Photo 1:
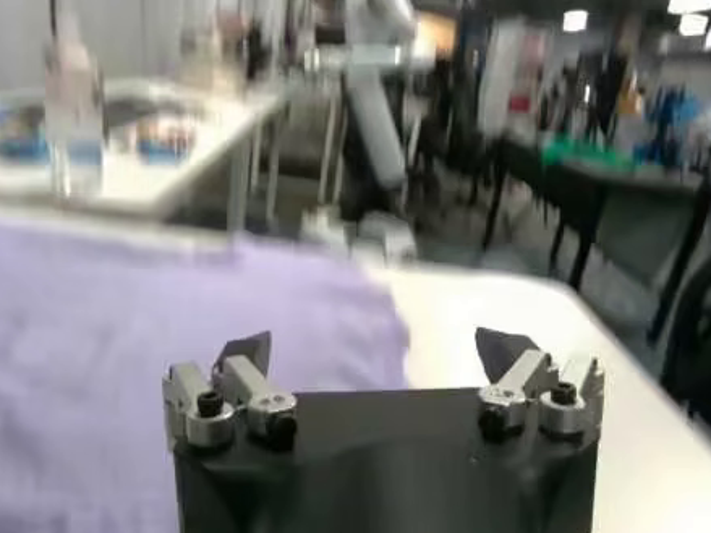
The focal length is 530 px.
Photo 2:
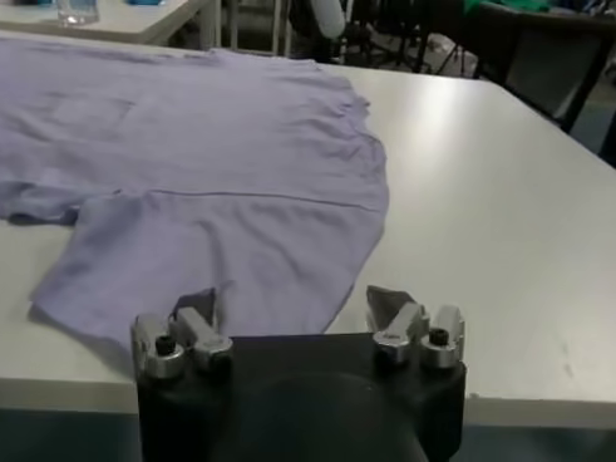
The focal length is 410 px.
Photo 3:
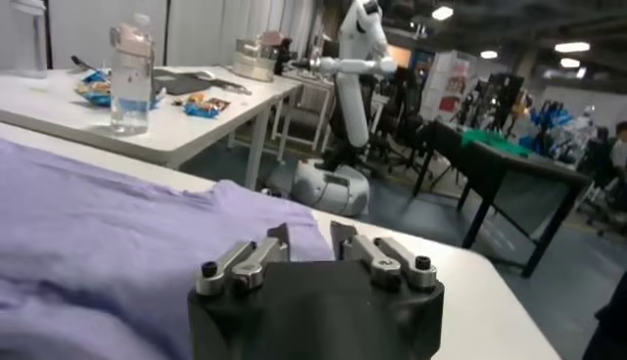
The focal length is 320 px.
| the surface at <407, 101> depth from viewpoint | 350 cm |
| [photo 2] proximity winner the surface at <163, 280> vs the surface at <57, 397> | the surface at <57, 397> |
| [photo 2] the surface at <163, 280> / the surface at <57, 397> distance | 8 cm |
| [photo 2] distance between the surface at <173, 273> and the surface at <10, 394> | 10 cm |
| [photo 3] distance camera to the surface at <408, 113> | 349 cm |
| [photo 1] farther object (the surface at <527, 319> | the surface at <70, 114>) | the surface at <70, 114> |
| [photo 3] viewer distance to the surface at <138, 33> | 59 cm |
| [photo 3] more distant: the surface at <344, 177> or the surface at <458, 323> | the surface at <344, 177> |
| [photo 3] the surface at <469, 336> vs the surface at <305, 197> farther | the surface at <305, 197> |
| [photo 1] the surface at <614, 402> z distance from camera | 46 cm |
